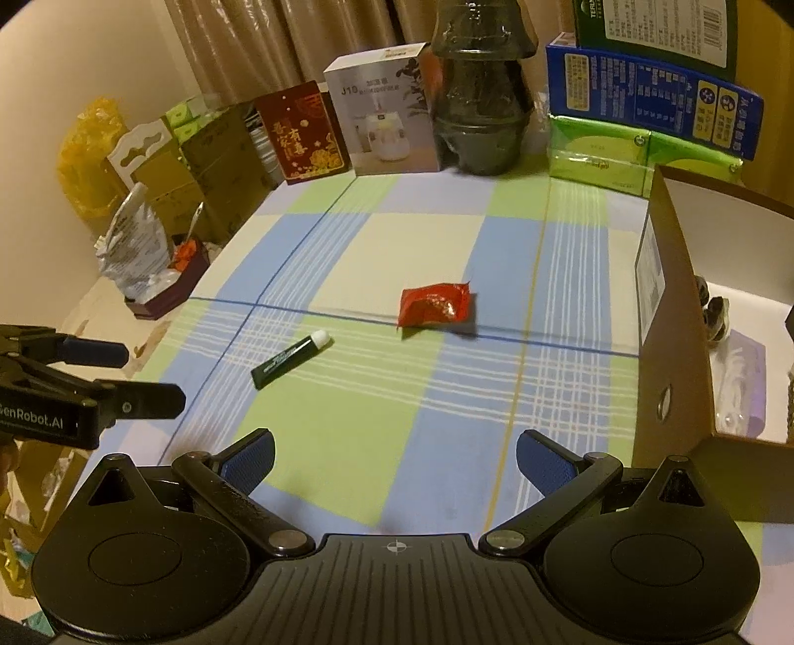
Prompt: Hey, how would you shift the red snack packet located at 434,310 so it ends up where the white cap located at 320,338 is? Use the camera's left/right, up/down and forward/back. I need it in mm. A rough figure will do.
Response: Left: 100 millimeters, down: 23 millimeters, forward: 23 millimeters.

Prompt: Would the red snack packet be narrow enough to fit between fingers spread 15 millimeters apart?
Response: No.

